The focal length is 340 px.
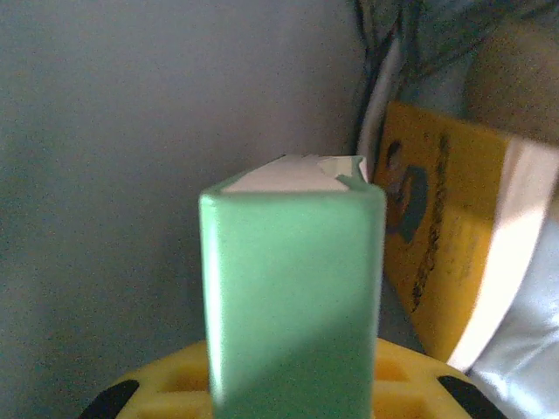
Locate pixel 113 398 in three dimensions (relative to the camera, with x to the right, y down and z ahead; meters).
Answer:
(-0.029, 0.032, 0.057)

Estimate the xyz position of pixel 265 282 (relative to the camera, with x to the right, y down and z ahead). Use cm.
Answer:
(-0.2, 1.0, 4.7)

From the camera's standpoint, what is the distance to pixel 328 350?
4.9 centimetres

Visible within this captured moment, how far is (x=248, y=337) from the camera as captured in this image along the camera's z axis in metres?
0.049

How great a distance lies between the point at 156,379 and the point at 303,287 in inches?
1.47

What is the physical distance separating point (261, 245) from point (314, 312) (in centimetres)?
1.2

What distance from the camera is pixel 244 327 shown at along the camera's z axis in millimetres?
48

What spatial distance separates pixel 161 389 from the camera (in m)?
0.061

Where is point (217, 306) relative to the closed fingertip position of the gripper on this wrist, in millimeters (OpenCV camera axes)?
(-10, -22, -46)

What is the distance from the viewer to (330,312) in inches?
1.88

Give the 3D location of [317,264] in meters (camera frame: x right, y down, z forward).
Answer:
(0.005, 0.007, 0.046)

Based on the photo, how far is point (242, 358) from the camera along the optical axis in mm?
49

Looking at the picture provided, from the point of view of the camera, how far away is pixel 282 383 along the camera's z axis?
0.050m

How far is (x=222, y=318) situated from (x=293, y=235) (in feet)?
0.051

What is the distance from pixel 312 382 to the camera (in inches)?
1.95

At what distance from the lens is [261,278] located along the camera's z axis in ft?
0.154

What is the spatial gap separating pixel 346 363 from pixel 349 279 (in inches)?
0.52

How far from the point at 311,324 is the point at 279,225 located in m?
0.015

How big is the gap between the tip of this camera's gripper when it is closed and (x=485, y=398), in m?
0.050
